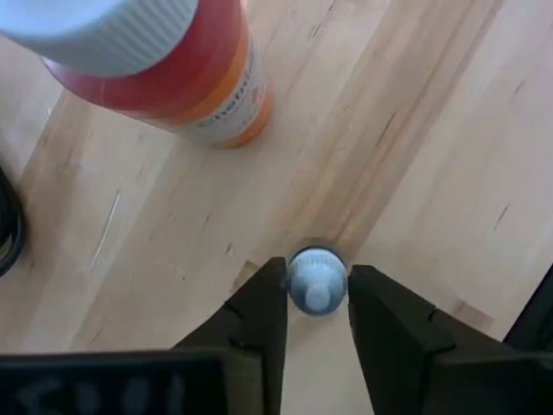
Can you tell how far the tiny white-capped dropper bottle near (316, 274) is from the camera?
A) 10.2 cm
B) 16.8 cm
A) 10.2 cm

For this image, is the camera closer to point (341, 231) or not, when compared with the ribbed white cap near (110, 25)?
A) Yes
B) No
B) No

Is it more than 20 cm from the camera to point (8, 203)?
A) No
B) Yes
A) No

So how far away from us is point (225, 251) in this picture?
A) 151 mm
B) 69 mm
A) 151 mm

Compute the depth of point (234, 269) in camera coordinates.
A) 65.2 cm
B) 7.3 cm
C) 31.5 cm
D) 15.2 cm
D) 15.2 cm

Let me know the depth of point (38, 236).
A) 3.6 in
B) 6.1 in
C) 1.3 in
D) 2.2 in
B) 6.1 in

